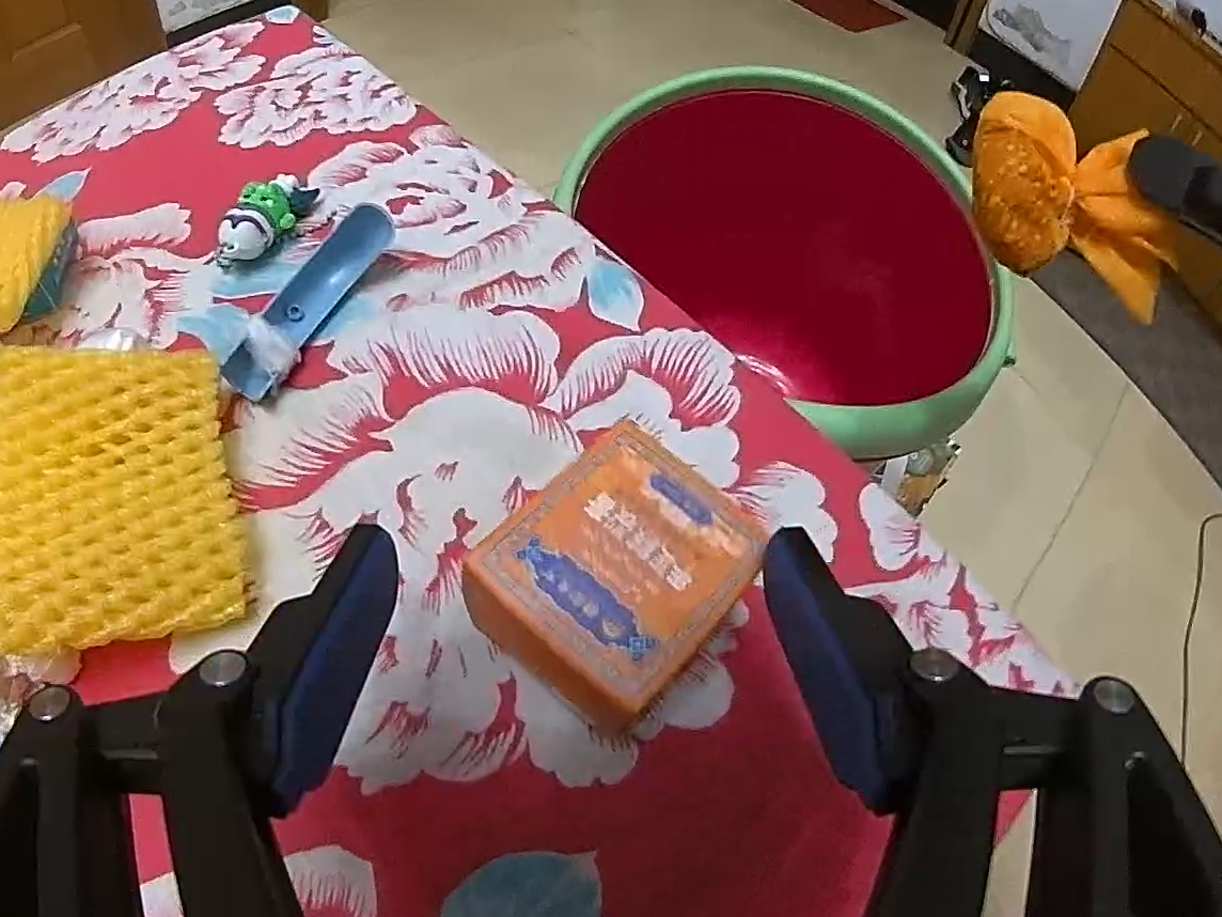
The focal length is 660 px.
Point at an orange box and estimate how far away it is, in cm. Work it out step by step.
Pixel: (616, 572)
Opposite edges: (529, 503), (701, 644)
Apparent span = √((701 − 529)² + (644 − 503)²) = 222 px
Physical span ≈ 4.6 cm
Depth = focal length × physical span ÷ apparent span = 660 × 4.6 ÷ 222 = 13.7 cm
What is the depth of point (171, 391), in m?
0.156
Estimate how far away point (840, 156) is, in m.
0.383
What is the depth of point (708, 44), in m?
1.551
